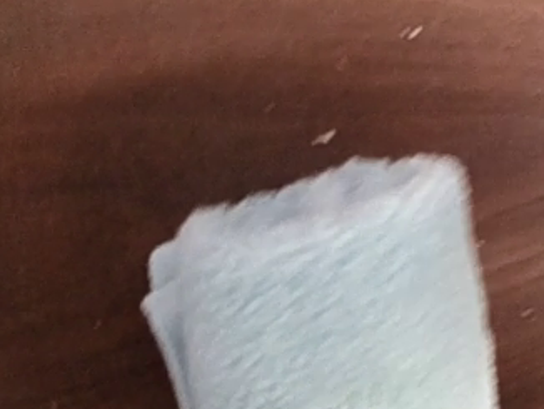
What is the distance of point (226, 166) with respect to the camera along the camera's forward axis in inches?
5.98

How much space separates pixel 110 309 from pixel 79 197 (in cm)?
3.0

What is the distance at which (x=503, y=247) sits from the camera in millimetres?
172

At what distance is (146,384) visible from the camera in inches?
5.53

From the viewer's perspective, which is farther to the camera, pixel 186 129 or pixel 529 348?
pixel 529 348

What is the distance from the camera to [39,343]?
0.135 m

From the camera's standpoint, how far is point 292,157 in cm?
15.7

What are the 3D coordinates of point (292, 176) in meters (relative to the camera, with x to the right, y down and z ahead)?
(0.006, -0.008, 0.156)

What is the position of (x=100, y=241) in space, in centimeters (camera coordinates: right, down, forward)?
(-4.5, 0.9, 14.2)

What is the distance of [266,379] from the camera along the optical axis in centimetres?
10.7

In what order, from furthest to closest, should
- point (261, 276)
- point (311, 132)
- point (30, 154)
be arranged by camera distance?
1. point (311, 132)
2. point (30, 154)
3. point (261, 276)

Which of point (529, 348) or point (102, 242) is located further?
point (529, 348)

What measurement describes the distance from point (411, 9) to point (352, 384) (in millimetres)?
122

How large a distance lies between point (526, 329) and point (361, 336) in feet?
0.306

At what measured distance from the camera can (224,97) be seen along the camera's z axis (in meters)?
0.154

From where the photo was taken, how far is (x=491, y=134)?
0.574 feet

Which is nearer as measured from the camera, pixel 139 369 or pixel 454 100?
pixel 139 369

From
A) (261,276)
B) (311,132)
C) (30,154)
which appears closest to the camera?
(261,276)

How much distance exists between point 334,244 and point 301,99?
0.063 meters

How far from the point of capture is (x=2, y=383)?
0.430 feet

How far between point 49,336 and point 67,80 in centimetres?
6.7

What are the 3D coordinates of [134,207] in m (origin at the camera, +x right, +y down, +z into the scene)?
(-0.036, 0.000, 0.145)

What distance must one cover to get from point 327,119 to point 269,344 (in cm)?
7.7
